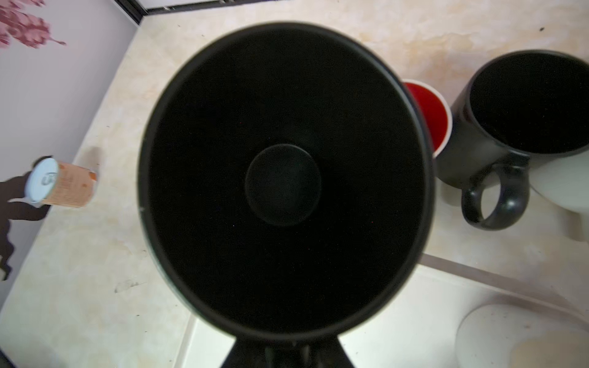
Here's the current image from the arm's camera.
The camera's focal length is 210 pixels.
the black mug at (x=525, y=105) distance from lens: 180 millimeters
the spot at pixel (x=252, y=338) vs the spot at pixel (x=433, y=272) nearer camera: The spot at pixel (x=252, y=338)
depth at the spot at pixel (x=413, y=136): 68 millimeters
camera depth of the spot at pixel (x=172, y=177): 73 millimeters
